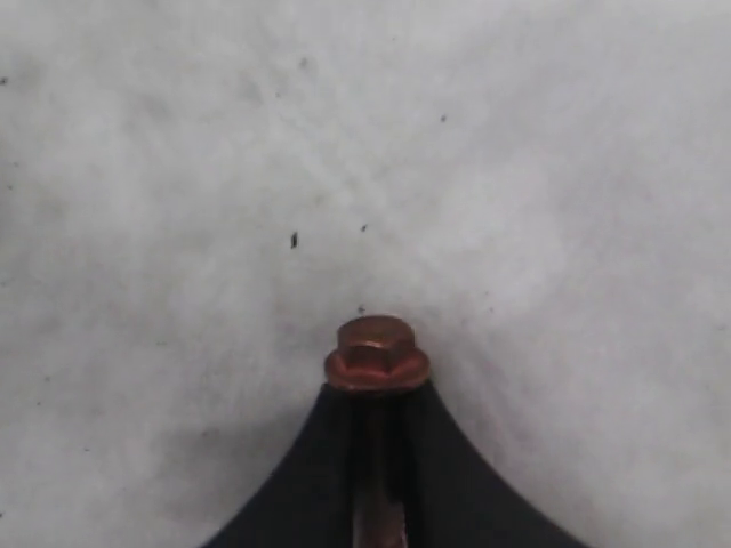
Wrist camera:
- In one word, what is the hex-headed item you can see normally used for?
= Fastening
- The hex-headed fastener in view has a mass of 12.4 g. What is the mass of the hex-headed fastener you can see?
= The fastener has a mass of 12.4 g.
- So is the bolt at pixel 377,351 further from the camera than 0.2 m, would you say? Reply YES or NO.
= NO
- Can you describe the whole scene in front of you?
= A reddish-brown, copper-coloured bolt with a flanged hex head is at the lower middle of the view, with dark shapes on either side of its shaft. Behind it is a pale grey surface marked with small dark specks and smudges.
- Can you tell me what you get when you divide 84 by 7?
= It's 12
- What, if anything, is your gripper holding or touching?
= A copper-coloured bolt
